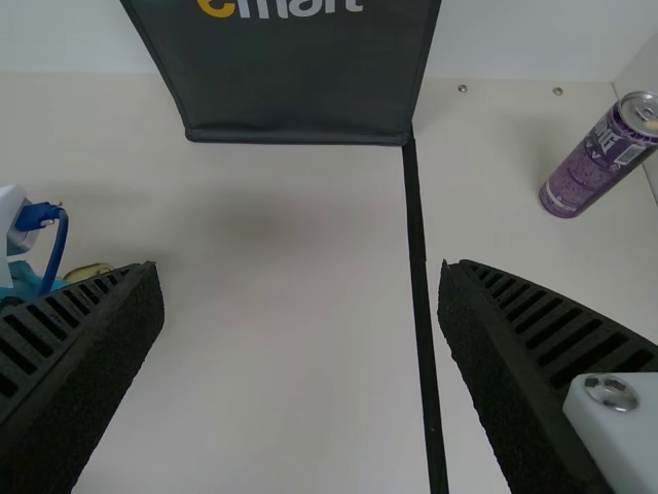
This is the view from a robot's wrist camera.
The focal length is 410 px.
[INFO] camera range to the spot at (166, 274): 46.2cm
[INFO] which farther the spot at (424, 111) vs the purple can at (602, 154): The spot at (424, 111)
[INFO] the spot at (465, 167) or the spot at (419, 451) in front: The spot at (419, 451)
